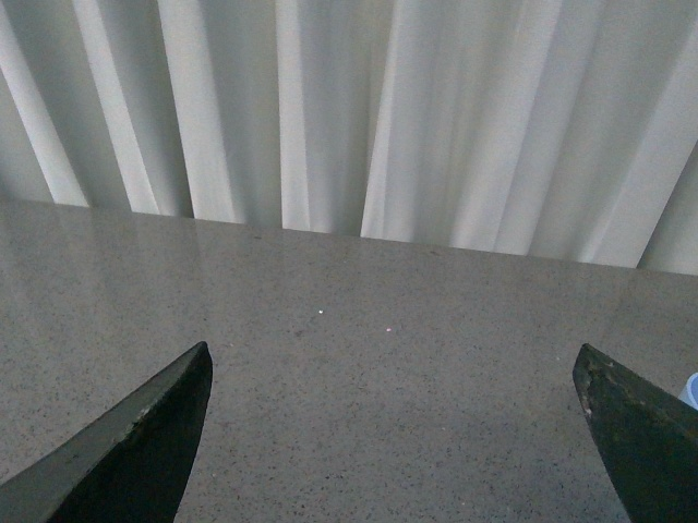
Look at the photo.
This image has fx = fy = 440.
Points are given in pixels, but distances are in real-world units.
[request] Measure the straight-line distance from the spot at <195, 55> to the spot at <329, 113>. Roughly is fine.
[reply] Approx. 19 centimeters
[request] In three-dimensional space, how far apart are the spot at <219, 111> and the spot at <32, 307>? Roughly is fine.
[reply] Approx. 35 centimeters
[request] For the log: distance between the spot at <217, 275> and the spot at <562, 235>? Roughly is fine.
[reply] Approx. 52 centimeters
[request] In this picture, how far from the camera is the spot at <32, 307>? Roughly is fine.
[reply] Approx. 52 centimeters
